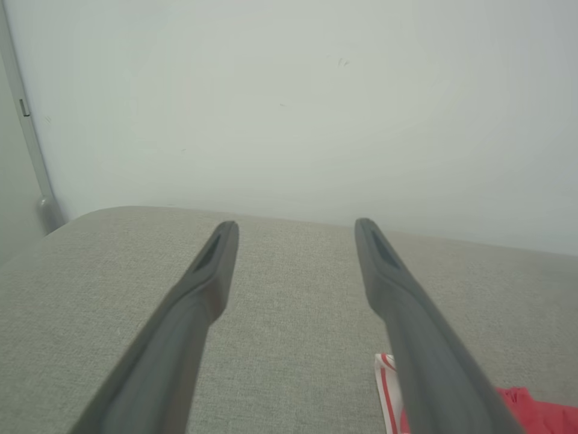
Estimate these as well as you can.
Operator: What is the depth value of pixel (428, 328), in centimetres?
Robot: 6.4 cm
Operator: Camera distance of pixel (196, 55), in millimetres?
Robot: 581 mm
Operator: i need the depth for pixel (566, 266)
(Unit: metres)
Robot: 0.431 m
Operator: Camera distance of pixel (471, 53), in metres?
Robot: 0.523 m
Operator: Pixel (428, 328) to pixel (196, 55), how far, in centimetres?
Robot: 65.7 cm
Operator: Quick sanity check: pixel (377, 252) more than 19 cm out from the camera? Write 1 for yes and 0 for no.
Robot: 0
